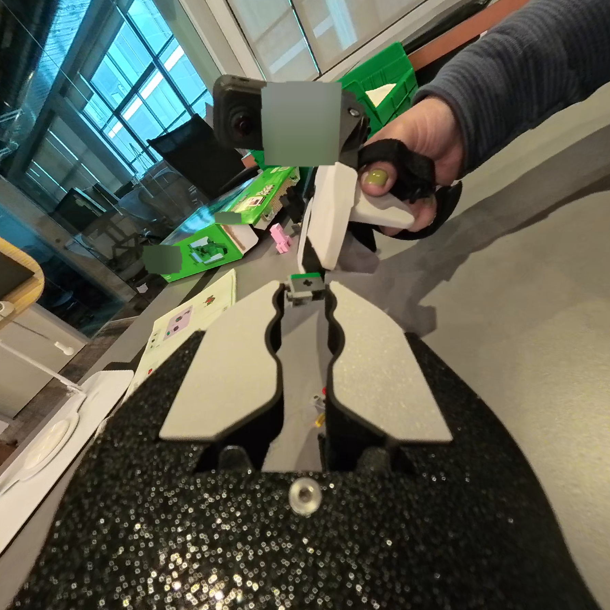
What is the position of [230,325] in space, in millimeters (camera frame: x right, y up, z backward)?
(-26, -7, -97)

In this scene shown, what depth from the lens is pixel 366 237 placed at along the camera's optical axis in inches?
8.06

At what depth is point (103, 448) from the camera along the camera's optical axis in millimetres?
60

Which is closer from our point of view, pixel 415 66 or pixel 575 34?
pixel 575 34

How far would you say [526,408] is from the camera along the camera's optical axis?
140mm

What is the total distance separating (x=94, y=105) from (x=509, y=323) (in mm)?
6575

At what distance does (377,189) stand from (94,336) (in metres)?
4.10

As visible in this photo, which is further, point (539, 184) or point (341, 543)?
point (539, 184)

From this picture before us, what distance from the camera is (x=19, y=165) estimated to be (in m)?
4.46

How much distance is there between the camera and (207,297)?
45.4 centimetres

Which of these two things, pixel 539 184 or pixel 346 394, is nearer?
pixel 346 394

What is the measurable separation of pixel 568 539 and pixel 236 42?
16.136ft

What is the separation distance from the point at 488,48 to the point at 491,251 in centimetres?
13.2

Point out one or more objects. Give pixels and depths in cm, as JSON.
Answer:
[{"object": "instruction sheet", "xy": [194, 320], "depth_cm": 41.7}, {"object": "green bin", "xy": [382, 79], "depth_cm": 55.8}, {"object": "white tray", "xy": [45, 438], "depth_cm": 36.8}, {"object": "small green-and-grey lego assembly", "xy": [306, 286], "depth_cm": 13.7}]

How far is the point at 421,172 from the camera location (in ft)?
0.53

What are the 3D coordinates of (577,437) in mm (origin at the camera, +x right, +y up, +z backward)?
(121, -59, -123)

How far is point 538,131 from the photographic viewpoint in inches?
12.03

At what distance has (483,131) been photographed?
0.620 feet
